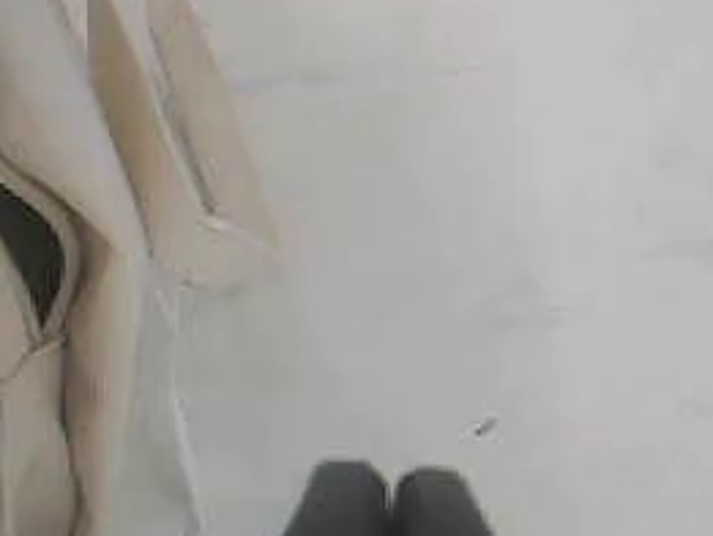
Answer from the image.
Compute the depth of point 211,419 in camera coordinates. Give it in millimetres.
355 millimetres.
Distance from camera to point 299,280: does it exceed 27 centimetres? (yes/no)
Yes.
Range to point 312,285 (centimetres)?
39.6 centimetres or so.
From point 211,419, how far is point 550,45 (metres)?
Somewhere around 0.221 metres.
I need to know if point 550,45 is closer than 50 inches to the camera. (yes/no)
Yes.
